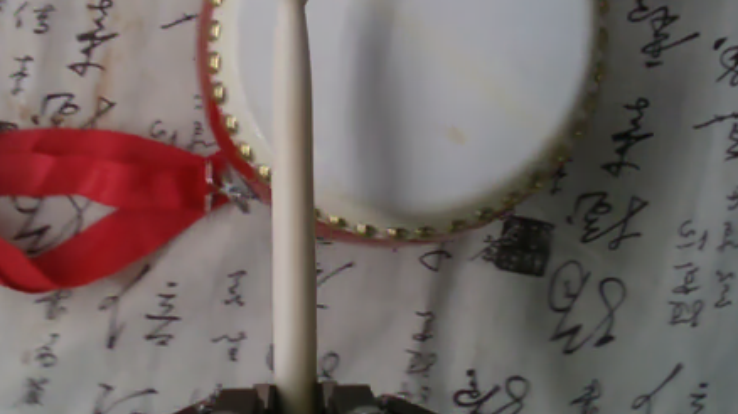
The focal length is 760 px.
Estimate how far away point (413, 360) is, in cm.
42.3
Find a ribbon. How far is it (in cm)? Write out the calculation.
Pixel: (118, 169)
Edges: (83, 130), (83, 283)
Apparent span = 283 - 130 = 153 px
Actual span ≈ 8.2 cm
Distance from the camera = focal length * actual span / apparent span = 760 * 8.2 / 153 = 40.7 cm
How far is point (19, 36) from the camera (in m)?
0.412
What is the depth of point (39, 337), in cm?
42.0
